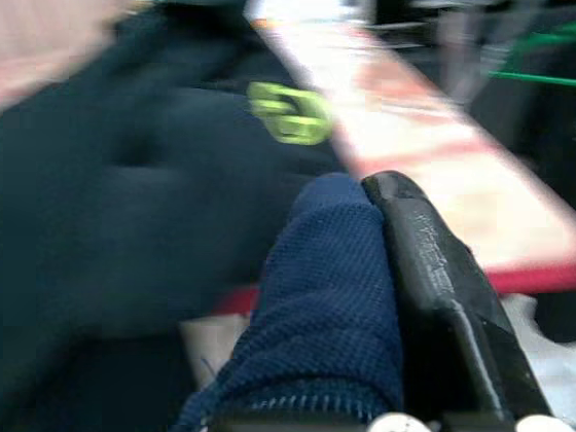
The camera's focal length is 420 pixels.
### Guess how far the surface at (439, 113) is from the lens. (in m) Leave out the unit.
0.334

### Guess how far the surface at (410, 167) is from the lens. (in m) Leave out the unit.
0.262

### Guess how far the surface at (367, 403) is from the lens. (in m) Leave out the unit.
0.062

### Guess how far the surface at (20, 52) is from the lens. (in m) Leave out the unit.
0.969

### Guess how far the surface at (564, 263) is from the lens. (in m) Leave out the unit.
0.186

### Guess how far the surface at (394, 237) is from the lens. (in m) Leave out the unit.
0.068

